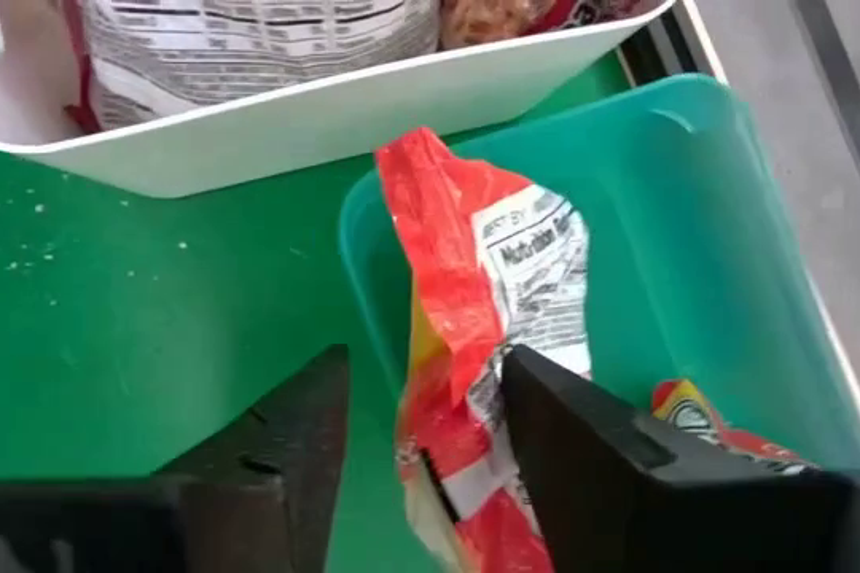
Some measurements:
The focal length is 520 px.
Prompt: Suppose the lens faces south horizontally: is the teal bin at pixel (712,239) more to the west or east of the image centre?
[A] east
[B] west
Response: [B]

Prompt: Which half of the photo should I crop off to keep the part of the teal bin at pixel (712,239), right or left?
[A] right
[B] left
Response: [B]

